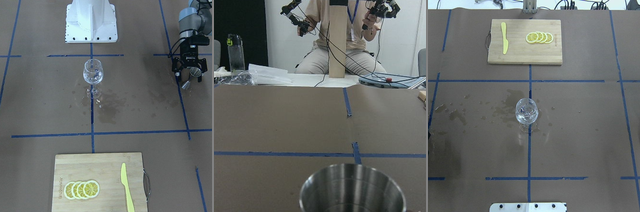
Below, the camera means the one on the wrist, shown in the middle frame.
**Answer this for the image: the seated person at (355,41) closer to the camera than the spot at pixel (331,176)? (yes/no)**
no

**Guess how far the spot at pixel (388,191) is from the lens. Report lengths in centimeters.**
approx. 11.1 centimeters

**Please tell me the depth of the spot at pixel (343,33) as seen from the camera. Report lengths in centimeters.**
approx. 124.2 centimeters

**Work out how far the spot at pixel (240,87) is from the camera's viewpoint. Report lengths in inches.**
approx. 27.9 inches

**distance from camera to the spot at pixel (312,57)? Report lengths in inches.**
approx. 61.7 inches

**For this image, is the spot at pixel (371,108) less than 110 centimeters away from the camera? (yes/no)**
yes

